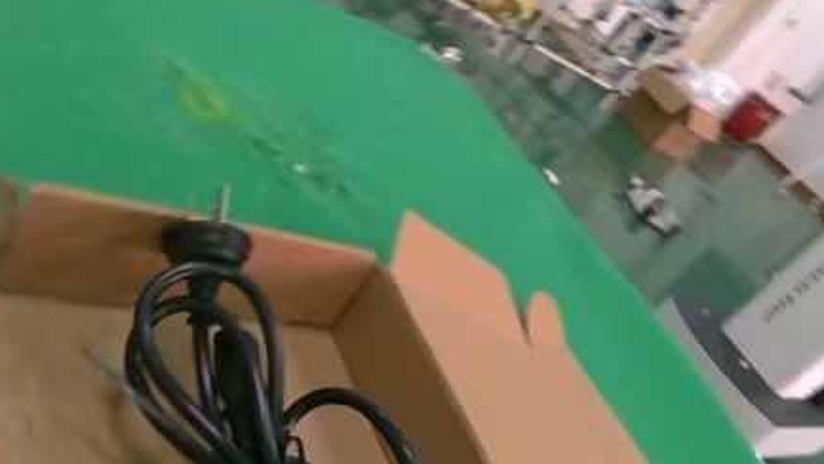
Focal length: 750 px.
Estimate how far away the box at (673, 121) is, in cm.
536.9
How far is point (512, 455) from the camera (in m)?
0.35
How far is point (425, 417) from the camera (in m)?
0.35
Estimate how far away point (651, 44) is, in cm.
546.8
